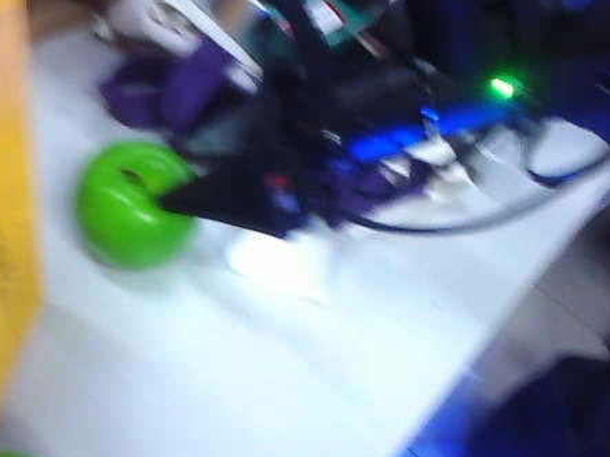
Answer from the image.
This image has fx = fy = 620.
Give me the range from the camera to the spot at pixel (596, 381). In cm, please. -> 106.4
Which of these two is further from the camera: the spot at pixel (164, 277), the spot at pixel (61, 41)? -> spot at pixel (61, 41)
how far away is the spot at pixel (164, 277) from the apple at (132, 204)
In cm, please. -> 7.1
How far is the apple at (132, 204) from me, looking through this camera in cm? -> 36.9
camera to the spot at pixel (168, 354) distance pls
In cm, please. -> 38.7
